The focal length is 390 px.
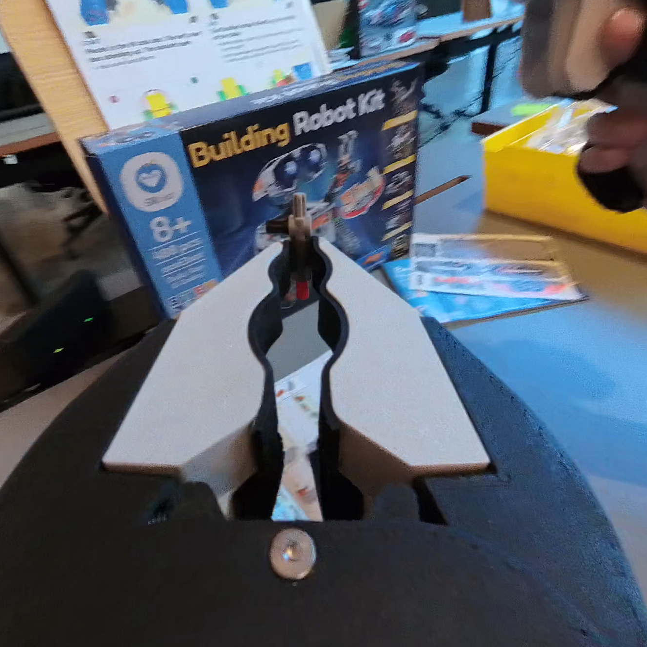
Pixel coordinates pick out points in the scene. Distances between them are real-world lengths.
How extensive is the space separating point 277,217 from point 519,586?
1.132ft

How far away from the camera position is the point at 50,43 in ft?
0.977

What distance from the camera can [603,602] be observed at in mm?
55

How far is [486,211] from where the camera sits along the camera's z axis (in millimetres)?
579

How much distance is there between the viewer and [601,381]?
0.346 meters

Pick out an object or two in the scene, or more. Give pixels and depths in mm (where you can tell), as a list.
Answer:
- yellow bin (573, 196)
- grey table (597, 394): 338 mm
- upright robot kit box (256, 185): 331 mm
- leaflet (485, 272): 466 mm

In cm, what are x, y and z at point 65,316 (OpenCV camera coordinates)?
(-29.2, -1.2, 43.2)

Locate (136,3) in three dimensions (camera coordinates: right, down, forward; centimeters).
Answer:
(-17.6, -30.4, 32.9)

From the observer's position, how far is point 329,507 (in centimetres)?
28.4

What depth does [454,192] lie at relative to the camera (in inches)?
25.21

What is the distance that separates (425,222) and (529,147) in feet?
0.550

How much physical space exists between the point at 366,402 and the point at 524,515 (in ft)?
0.095

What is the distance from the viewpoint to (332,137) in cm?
35.0

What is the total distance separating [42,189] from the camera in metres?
1.954

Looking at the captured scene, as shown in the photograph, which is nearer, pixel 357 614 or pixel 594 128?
pixel 357 614

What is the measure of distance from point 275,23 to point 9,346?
45.2 centimetres
